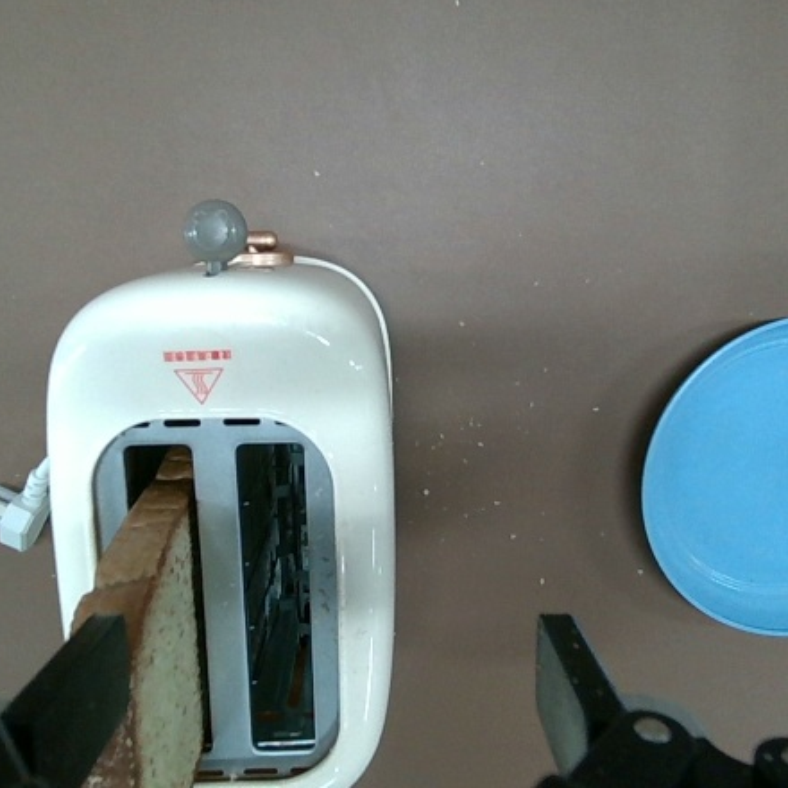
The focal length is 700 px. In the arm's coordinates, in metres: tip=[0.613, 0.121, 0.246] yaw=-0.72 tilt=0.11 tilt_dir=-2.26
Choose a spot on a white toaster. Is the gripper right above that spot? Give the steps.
White toaster: pixel (337, 359)
Where the gripper would land: (349, 484)
Gap right in the image: about -0.003 m
Gap up in the image: about 0.046 m
Image right, in the arm's axes = (cos(yaw), sin(yaw)) = (cos(-0.72), sin(-0.72)) = (0.752, -0.659)
Image up, in the arm's axes = (-sin(yaw), cos(yaw)) = (0.659, 0.752)
Move = gap right * image right + gap up * image up = -0.003 * (0.752, -0.659) + 0.046 * (0.659, 0.752) = (0.028, 0.037) m
New position = tip + move = (0.613, 0.121) + (0.028, 0.037) = (0.641, 0.158) m
Distance to move = sqrt(0.028^2 + 0.037^2) = 0.046 m
Lined up (within 0.02 m)? 0.046 >= 0.02, so no
